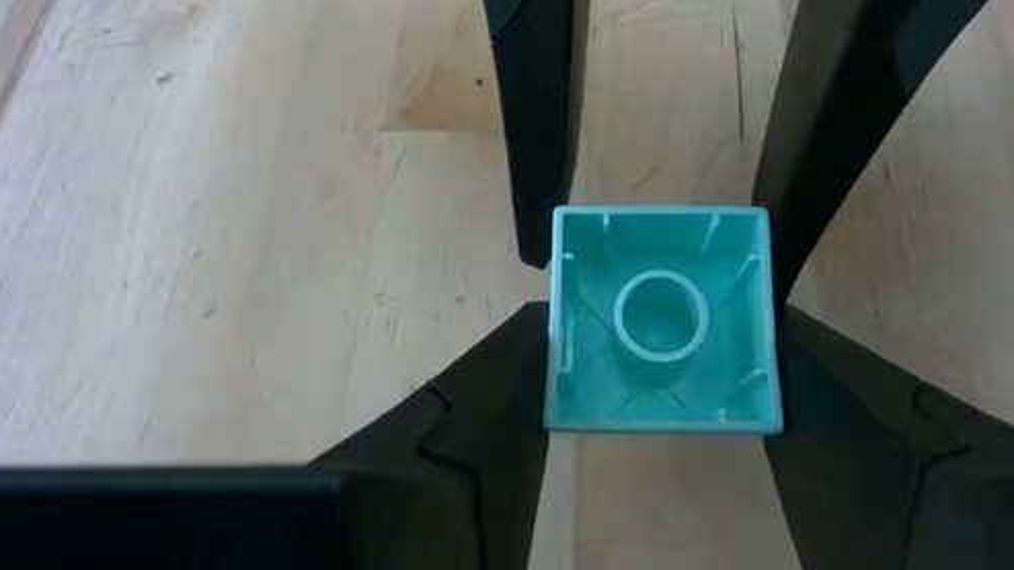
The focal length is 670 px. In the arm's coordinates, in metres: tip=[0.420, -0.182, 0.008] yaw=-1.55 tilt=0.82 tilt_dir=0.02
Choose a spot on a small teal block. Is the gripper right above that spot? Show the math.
Small teal block: at (664, 322)
Where the gripper would land: (654, 325)
Error right in the picture ≈ 0.000 m
Error up in the picture ≈ -0.003 m
Picture right, in the arm's axes = (cos(yaw), sin(yaw)) = (cos(-1.55), sin(-1.55)) = (0.021, -1.000)
Picture up, in the arm's axes = (-sin(yaw), cos(yaw)) = (1.000, 0.021)
Move = error right × picture right + error up × picture up = 0.000 × (0.021, -1.000) + (-0.003) × (1.000, 0.021) = (-0.003, 0.000) m
New position = tip + move = (0.420, -0.182) + (-0.003, 0.000) = (0.417, -0.182) m
Distance to move = √((-0.003)² + 0.000²) = 0.003 m
Lined up (within 0.02 m)? 0.003 < 0.02, so yes
